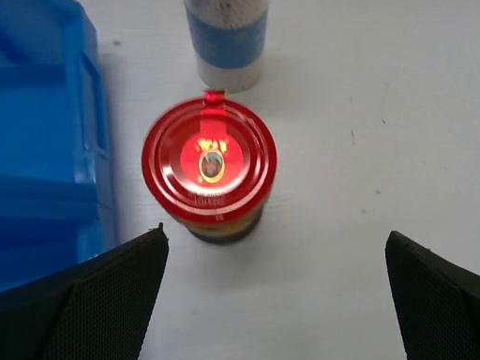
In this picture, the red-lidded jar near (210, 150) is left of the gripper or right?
Left
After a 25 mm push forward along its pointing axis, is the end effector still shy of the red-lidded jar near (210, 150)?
Yes
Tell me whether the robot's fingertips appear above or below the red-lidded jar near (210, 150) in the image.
Below
